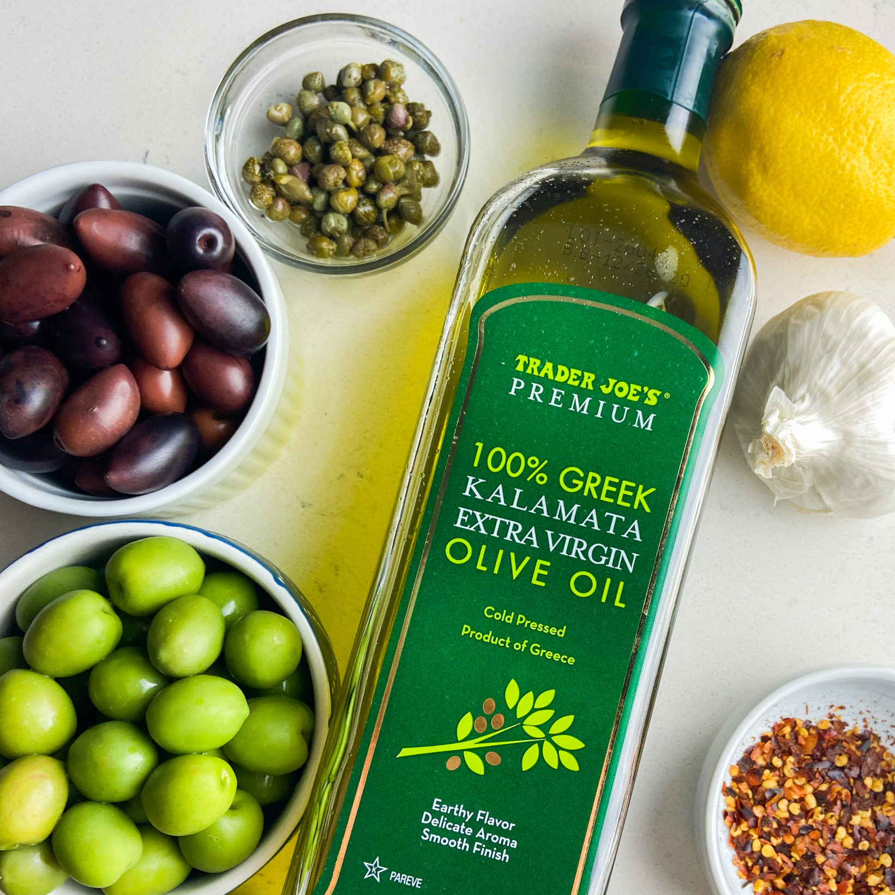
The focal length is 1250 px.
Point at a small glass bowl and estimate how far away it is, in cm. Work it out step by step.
Location: (285, 82)
Edge pixels: (215, 96), (467, 160)
Span in the image = √((467 − 215)² + (160 − 96)²) = 260 px
True span ≈ 7.4 cm
Depth = focal length × true span / span in the image = 1250 × 7.4 / 260 = 35.6 cm
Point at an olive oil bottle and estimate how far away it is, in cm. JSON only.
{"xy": [518, 601], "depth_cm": 30.2}
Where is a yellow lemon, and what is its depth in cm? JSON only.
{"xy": [827, 144], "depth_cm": 32.3}
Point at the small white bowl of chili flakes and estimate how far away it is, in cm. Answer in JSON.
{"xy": [866, 833], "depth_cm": 36.2}
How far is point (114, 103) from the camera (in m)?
0.368
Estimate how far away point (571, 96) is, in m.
0.367
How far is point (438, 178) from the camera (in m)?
0.351
